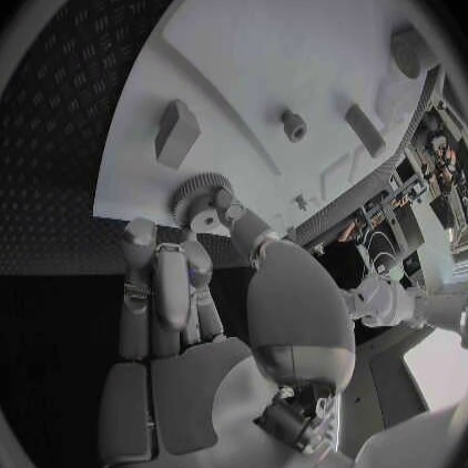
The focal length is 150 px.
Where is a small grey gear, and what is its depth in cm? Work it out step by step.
Position in the image: (203, 184)
Endpoints: (171, 213), (224, 176)
Size in pixels = √((224 − 171)² + (213 − 176)²) = 65 px
Real size ≈ 5.2 cm
Distance from the camera = focal length × real size ÷ size in pixels = 150 × 5.2 ÷ 65 = 12.0 cm
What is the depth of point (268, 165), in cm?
13.3
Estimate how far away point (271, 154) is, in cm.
10.4
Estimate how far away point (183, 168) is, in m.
0.10
